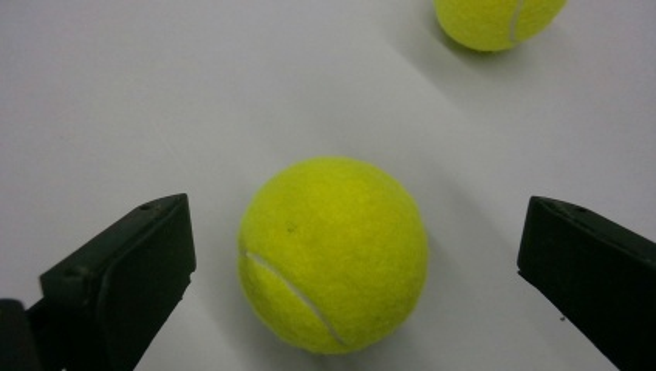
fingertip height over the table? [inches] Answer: 1.9 inches
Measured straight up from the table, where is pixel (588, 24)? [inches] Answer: 0.0 inches
